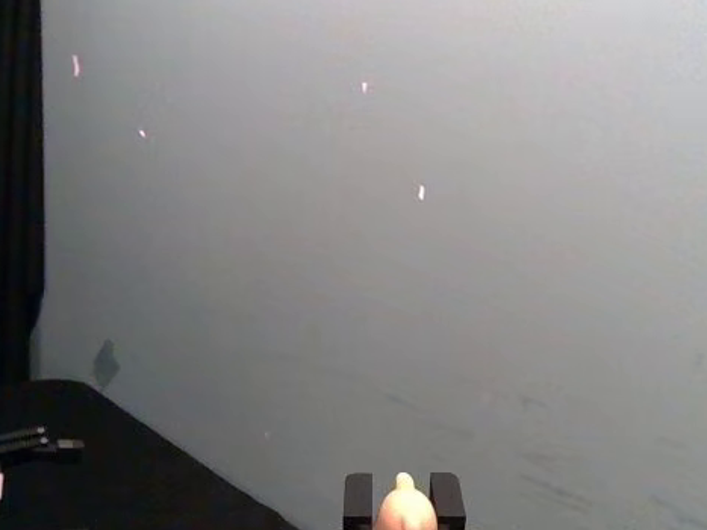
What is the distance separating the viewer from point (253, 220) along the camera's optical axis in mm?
641

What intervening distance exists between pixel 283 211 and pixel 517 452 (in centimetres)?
32.3

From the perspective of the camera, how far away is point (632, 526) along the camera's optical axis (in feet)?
1.31

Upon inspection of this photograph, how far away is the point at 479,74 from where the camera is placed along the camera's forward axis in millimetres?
470

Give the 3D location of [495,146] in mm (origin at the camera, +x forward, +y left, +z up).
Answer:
(462, -110, 91)

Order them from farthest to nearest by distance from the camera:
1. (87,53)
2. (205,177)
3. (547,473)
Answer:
1. (87,53)
2. (205,177)
3. (547,473)

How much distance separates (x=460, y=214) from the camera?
48.3cm

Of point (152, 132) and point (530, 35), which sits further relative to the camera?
point (152, 132)

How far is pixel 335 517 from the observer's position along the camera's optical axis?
0.58m

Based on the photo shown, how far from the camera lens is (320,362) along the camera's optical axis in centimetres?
58.6

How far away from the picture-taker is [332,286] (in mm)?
573

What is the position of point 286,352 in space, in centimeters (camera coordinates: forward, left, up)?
(61.5, 6.9, -9.0)

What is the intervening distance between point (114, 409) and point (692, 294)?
28.56 inches

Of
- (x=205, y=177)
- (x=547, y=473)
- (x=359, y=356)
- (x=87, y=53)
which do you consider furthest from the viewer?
(x=87, y=53)

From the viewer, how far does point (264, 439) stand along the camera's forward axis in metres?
0.64

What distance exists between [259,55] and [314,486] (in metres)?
0.45

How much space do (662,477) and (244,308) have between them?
0.43m

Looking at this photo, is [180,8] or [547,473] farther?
[180,8]

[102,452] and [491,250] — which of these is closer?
[491,250]

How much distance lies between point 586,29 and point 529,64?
0.04 metres

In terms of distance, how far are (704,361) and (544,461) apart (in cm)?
13.8

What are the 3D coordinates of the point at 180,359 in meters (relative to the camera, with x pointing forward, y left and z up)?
(0.733, 0.212, -0.117)

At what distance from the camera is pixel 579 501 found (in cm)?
42.3
